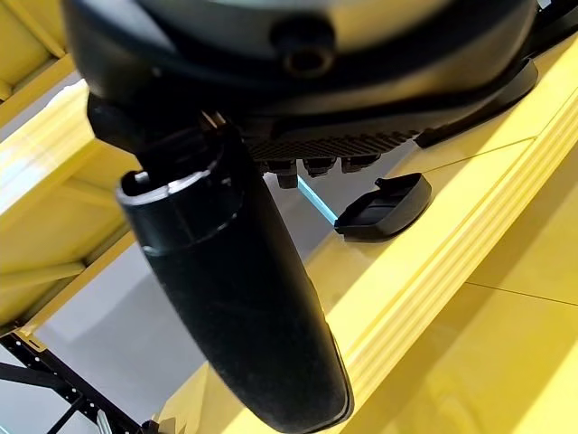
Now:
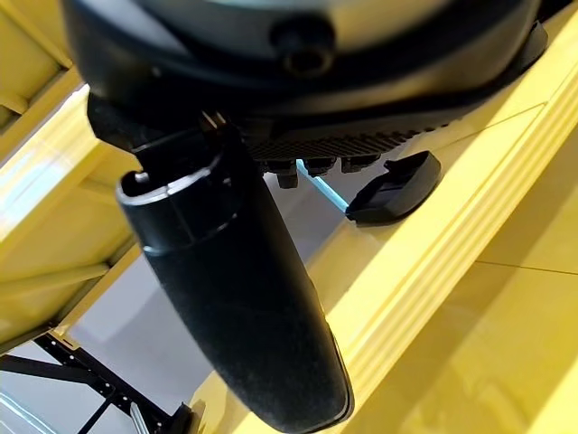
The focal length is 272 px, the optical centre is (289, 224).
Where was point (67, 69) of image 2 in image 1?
[58, 58]
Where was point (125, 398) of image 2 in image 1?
[91, 404]
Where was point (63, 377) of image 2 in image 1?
[27, 381]
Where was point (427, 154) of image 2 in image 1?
[419, 175]
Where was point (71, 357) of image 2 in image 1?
[37, 359]
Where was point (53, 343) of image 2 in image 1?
[18, 343]
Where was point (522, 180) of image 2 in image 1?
[510, 210]
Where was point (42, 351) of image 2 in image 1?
[6, 351]
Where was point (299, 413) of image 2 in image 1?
on the gripper
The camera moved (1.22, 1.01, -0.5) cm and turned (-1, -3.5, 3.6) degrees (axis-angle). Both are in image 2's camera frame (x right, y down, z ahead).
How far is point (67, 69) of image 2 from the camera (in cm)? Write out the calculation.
Same point in image 1: (58, 58)
Lens distortion: small
Corrected for the turn = (58, 58) rotated by (1, 3.5, -3.6) degrees = (74, 74)
Parallax in x = 74 - 67 = 7 px, too small to triangulate
Estimated depth ~ 57.7 cm
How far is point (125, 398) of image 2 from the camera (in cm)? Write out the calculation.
Same point in image 1: (91, 404)
Lens distortion: small
Corrected for the turn = (91, 404) rotated by (1, 3.5, -3.6) degrees = (128, 401)
Parallax in x = 128 - 125 = 3 px, too small to triangulate
Estimated depth ~ 69.2 cm
